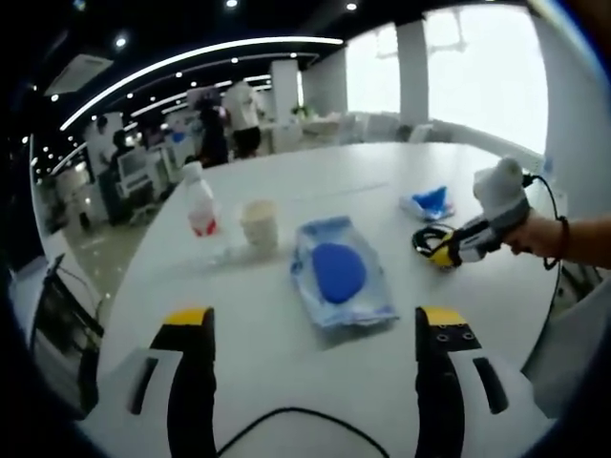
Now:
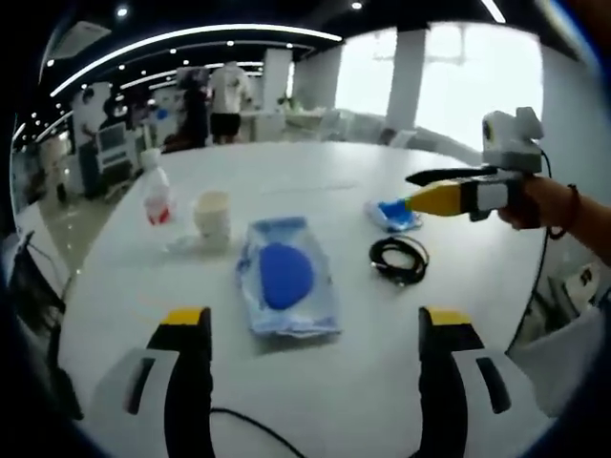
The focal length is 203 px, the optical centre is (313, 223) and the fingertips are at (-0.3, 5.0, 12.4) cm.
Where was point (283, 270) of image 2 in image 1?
[336, 267]
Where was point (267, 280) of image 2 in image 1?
[323, 278]
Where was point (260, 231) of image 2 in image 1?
[307, 233]
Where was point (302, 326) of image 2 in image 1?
[364, 316]
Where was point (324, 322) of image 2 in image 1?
[382, 310]
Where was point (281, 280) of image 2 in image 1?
[336, 276]
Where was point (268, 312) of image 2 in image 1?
[329, 307]
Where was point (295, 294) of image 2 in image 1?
[351, 288]
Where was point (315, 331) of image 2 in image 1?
[377, 319]
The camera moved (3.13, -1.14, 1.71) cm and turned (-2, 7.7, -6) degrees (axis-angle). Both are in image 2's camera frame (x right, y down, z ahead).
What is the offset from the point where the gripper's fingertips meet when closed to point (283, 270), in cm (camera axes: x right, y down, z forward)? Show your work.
Match in image 1: (336, 267)
Lens distortion: too large to triangulate
Estimated depth ≈ 27.9 cm
Right of the camera ≈ -4.3 cm
Down from the camera ≈ 6.6 cm
Offset = (right, down, depth) - fingertips = (-4.3, 6.6, 27.9) - (-0.3, 5.0, 12.4) = (-4.0, 1.6, 15.5) cm
If I closed now, would that point be between the fingertips? no
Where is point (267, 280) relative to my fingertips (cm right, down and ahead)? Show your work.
Match in image 1: (323, 278)
Lens distortion: too large to triangulate
Estimated depth ≈ 26.3 cm
Right of the camera ≈ -6.2 cm
Down from the camera ≈ 7.7 cm
Offset = (right, down, depth) - fingertips = (-6.2, 7.7, 26.3) - (-0.3, 5.0, 12.4) = (-5.9, 2.7, 13.9) cm
If I closed now, would that point be between the fingertips? no
